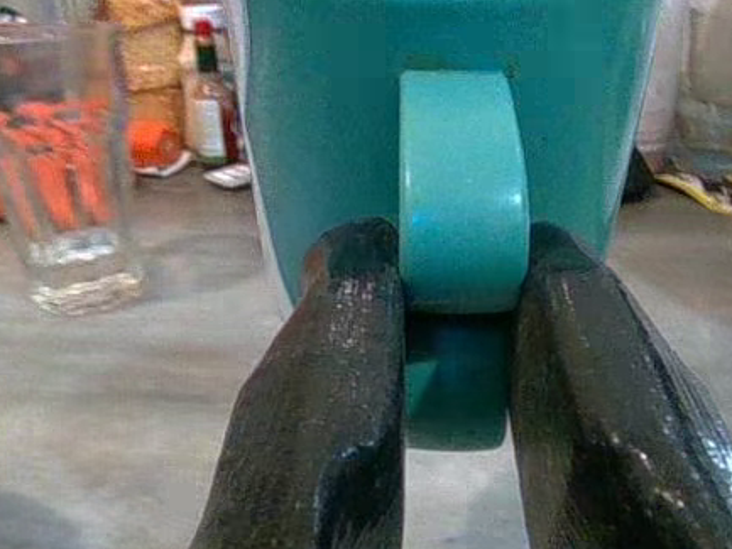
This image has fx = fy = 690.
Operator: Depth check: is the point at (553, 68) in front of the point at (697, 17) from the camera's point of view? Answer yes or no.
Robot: yes
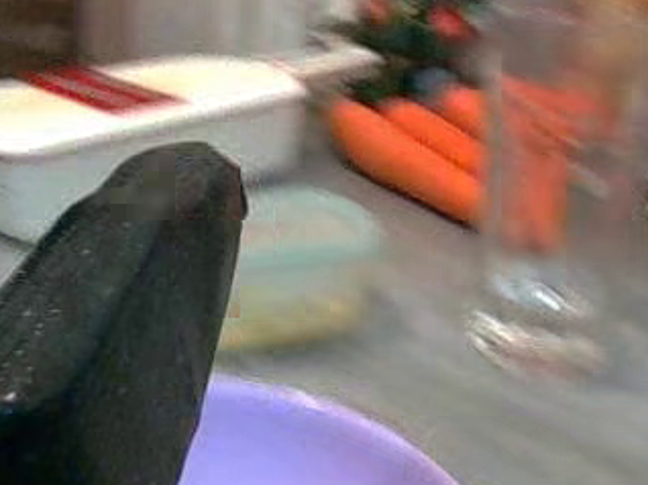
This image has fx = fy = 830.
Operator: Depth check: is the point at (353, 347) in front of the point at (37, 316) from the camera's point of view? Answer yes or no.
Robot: no
